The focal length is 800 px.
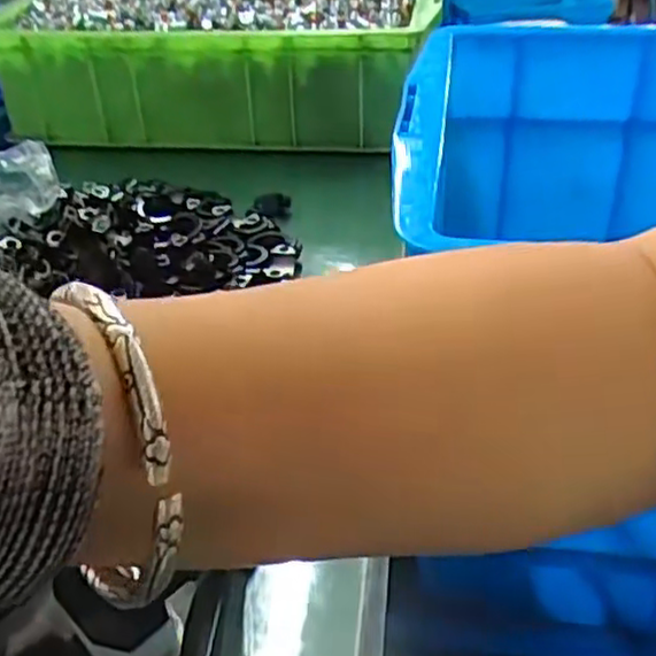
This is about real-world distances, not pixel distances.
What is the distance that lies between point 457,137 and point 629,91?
14.1cm

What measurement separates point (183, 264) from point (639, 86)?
1.339ft

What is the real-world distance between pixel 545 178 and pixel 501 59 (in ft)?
0.42

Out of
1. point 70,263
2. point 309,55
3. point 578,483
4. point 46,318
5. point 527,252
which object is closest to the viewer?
point 46,318

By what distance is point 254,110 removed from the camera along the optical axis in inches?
27.09

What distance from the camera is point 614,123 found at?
68.1cm

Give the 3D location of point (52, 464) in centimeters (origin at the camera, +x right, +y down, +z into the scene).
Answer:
(-4.4, 2.2, 12.5)

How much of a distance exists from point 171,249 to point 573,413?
35.5 cm

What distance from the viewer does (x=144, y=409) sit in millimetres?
141

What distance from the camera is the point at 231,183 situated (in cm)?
72.2

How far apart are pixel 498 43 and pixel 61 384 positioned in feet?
1.87

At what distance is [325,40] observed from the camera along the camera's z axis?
647 millimetres

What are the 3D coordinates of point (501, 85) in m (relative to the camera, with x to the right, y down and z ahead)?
(0.140, -0.196, 0.650)

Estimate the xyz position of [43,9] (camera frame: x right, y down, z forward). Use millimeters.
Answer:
(-259, -289, 713)

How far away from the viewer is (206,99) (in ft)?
2.25

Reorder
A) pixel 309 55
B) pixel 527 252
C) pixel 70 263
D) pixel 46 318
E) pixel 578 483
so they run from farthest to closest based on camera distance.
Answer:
pixel 309 55 > pixel 70 263 > pixel 527 252 > pixel 578 483 > pixel 46 318

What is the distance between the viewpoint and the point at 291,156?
722mm

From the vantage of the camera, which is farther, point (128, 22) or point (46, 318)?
point (128, 22)

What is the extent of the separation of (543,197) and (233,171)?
0.923ft

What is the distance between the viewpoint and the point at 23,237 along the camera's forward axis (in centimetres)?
54.6

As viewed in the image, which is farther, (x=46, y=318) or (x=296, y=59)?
(x=296, y=59)

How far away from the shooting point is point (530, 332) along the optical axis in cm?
23.2

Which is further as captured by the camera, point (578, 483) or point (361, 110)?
point (361, 110)
